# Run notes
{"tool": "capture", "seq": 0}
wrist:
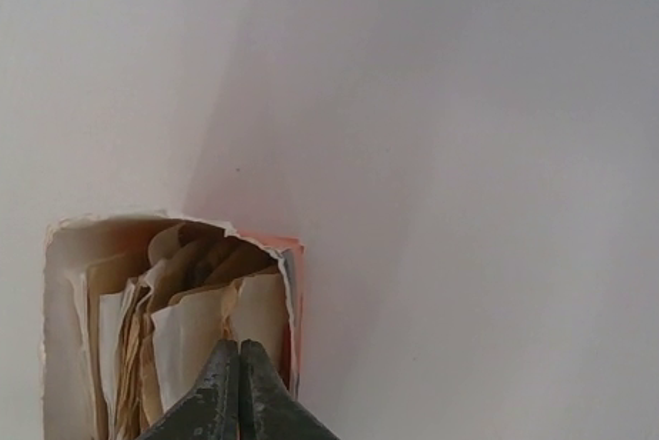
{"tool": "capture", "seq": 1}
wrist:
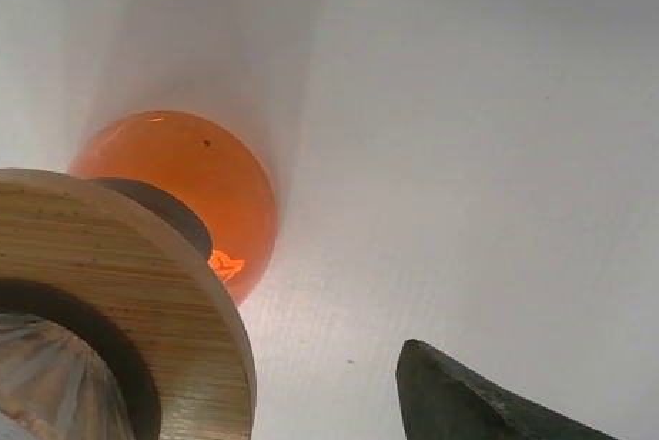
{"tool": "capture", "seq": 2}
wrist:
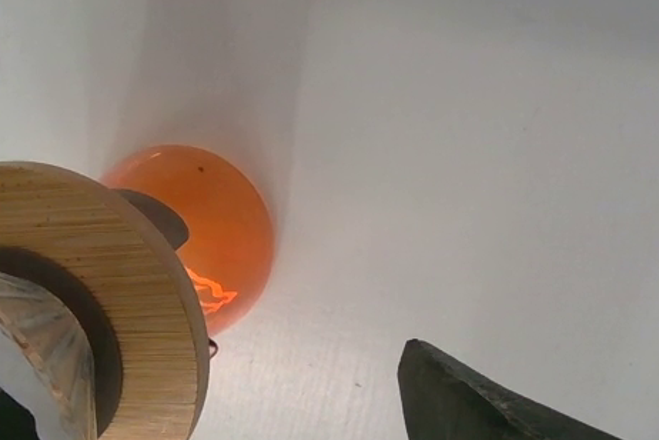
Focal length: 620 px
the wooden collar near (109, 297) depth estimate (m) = 0.145
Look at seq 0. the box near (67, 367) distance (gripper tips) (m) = 0.040
